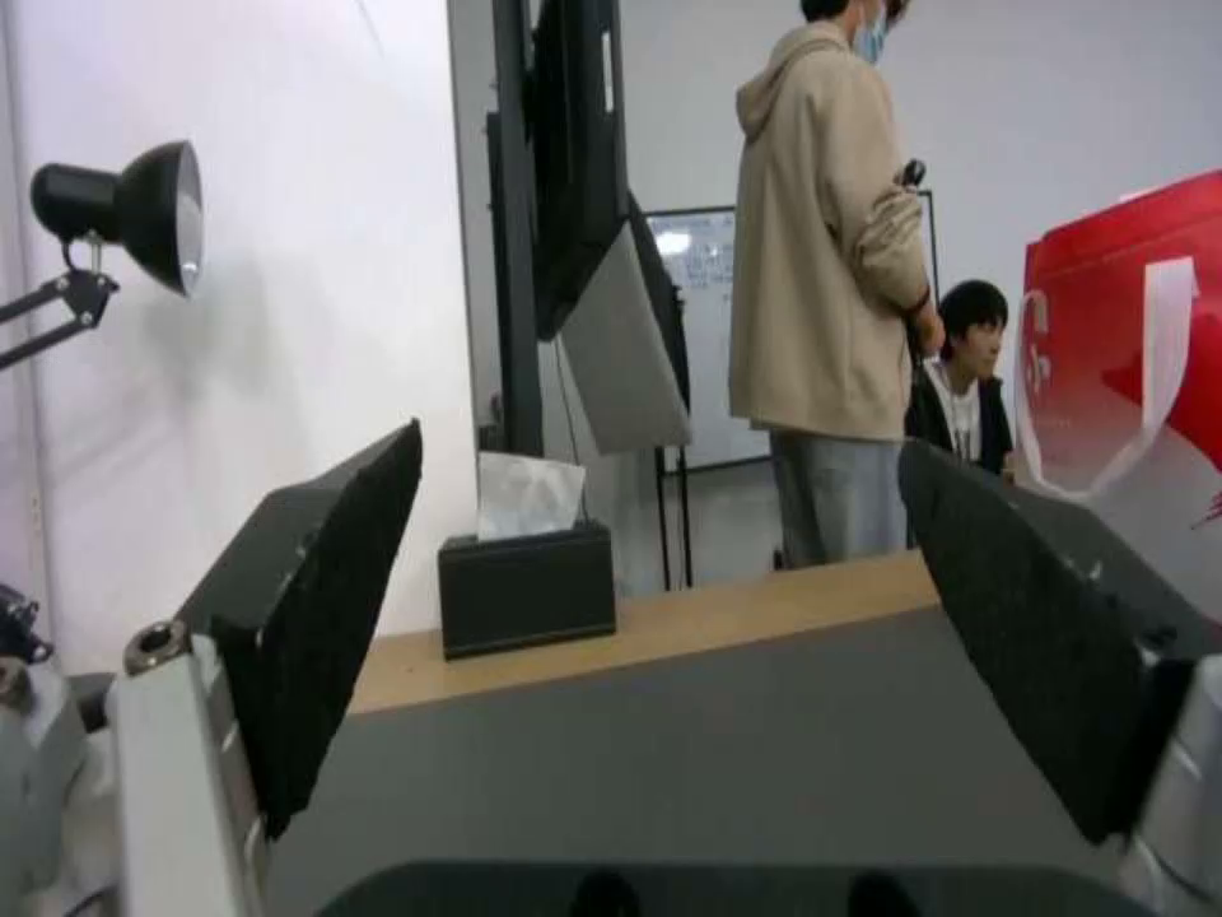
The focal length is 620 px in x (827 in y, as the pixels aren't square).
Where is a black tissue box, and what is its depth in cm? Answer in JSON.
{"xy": [536, 590], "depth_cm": 70.6}
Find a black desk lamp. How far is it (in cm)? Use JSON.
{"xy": [147, 208], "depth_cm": 62.0}
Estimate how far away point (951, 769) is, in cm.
41.6
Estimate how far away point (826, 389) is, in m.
1.352
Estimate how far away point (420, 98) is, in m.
0.843
